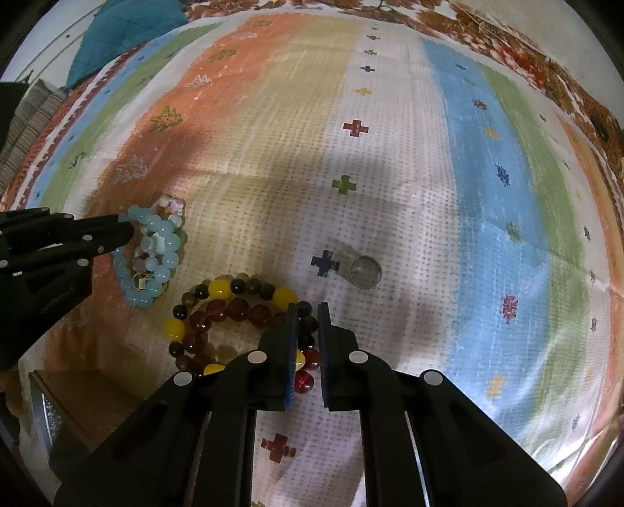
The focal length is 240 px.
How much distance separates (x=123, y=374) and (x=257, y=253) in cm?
13.4

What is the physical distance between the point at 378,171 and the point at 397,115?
74 mm

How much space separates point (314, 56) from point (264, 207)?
21.8cm

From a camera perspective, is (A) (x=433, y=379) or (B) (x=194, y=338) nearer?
(A) (x=433, y=379)

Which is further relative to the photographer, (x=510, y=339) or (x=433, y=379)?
(x=510, y=339)

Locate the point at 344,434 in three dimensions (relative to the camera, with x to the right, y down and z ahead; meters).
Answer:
(0.019, 0.101, 0.107)

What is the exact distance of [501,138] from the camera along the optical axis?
0.178m

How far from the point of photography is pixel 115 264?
0.128 metres

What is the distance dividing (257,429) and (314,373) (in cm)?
5.0

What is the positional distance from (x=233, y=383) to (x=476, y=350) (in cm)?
14.3

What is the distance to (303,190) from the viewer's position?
0.507 feet

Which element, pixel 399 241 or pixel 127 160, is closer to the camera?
pixel 399 241

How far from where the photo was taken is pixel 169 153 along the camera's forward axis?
171 millimetres

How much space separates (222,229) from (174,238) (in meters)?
0.035

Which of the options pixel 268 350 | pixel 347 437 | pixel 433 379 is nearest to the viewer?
pixel 433 379

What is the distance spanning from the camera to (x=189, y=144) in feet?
0.567

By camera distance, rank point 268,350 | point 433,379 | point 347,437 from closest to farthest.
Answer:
point 433,379
point 268,350
point 347,437

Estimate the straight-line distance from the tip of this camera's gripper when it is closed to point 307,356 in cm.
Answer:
2.0

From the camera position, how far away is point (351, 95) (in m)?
0.187

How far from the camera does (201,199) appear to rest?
0.508 feet

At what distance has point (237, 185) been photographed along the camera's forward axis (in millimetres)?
158

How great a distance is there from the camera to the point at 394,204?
14.9cm

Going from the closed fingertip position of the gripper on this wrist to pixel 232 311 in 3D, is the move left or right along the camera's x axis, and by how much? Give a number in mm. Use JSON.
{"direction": "left", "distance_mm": 46}

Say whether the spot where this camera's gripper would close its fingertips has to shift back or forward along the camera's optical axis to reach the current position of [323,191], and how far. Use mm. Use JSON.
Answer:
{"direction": "forward", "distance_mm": 25}

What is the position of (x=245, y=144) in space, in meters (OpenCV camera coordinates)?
(-0.053, -0.087, 0.170)

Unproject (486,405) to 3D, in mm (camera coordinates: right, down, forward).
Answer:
(119, 102, 106)

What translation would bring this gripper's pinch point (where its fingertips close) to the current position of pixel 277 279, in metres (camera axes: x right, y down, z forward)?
(-0.021, -0.022, 0.008)
